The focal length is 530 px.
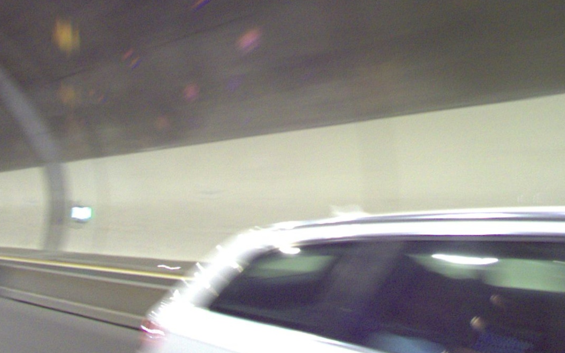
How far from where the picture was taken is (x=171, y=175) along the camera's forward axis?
14371mm

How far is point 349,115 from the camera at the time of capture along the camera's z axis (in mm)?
10528

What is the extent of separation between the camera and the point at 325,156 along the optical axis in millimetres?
11103

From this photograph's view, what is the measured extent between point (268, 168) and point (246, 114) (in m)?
1.29

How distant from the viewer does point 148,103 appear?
13.9 meters

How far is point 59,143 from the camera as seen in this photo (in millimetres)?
17648

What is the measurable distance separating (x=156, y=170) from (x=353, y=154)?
21.2ft

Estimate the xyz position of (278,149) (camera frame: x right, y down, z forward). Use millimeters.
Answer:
(-94, -573, 11857)

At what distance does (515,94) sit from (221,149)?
22.4ft

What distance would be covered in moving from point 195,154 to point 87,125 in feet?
14.9

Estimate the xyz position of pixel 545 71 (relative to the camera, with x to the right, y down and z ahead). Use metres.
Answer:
(4.00, -1.54, 8.22)

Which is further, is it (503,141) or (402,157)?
(402,157)

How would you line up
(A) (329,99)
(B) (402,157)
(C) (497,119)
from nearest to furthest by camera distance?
(C) (497,119), (B) (402,157), (A) (329,99)

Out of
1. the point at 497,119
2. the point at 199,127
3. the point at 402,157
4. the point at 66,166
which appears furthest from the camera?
the point at 66,166

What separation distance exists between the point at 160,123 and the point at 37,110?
570 centimetres

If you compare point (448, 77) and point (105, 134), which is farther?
point (105, 134)

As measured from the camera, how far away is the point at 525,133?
8.60 meters

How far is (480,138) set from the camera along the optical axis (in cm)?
906

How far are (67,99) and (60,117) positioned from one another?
117 centimetres

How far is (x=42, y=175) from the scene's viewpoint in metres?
19.1

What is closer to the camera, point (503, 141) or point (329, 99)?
point (503, 141)

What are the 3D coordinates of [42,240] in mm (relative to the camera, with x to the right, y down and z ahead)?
(-8678, 2257, 18814)

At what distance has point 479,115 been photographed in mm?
9014
